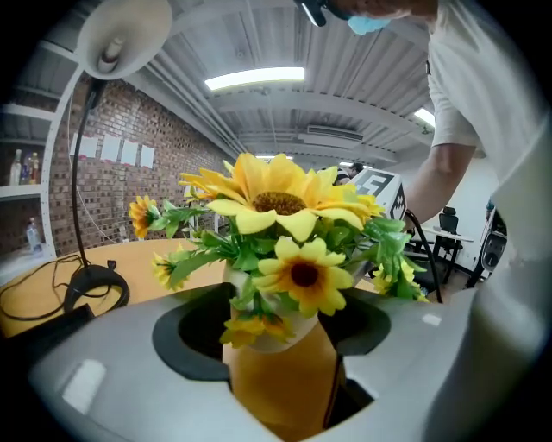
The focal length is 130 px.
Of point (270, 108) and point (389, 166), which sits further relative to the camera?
point (389, 166)

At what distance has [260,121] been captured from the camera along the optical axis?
2843 mm

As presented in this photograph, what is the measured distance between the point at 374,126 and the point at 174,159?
4323 millimetres

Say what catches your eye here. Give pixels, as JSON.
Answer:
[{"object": "orange pot", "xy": [280, 380]}]

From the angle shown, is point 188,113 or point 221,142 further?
point 221,142

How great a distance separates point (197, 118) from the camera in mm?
2037

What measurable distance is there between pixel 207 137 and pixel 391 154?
5.435 metres

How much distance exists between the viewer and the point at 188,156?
2108mm

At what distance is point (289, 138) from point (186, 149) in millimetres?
2563

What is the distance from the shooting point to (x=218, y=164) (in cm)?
332.1

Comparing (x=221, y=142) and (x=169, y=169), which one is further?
(x=221, y=142)

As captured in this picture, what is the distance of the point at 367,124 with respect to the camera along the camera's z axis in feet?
7.548

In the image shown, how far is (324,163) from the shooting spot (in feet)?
15.762

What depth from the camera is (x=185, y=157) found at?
2.024 metres

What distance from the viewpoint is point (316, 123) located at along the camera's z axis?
9.059ft

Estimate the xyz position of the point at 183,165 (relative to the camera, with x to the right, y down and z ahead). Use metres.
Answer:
(-1.739, -1.016, 2.018)

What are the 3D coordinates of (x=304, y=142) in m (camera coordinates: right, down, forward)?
(0.792, -2.134, 3.256)

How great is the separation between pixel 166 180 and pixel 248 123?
254.5 cm
